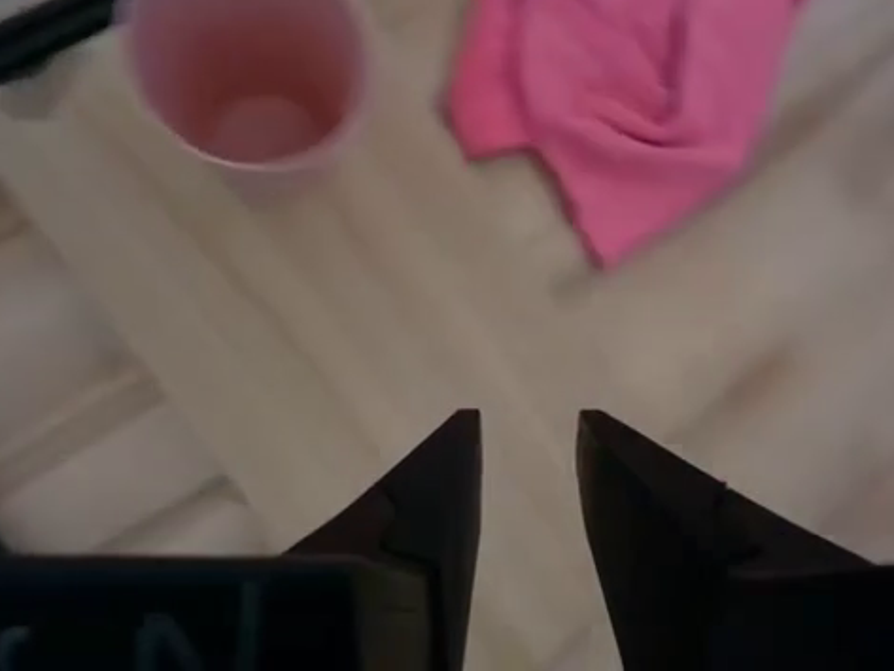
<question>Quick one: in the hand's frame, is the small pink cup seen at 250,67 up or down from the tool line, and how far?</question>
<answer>up: 3.0in</answer>
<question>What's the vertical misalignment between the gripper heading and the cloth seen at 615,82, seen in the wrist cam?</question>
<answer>up: 3.0in</answer>
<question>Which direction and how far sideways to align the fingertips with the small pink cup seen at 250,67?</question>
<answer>left: 4.4in</answer>
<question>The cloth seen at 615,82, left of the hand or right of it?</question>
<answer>right</answer>
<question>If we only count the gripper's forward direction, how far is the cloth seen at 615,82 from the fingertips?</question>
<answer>13.0in</answer>
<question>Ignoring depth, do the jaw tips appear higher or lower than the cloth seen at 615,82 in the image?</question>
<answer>lower</answer>
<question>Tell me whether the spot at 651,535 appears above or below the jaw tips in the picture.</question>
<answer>below</answer>
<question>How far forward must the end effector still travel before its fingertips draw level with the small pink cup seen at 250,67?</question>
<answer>8.0in</answer>
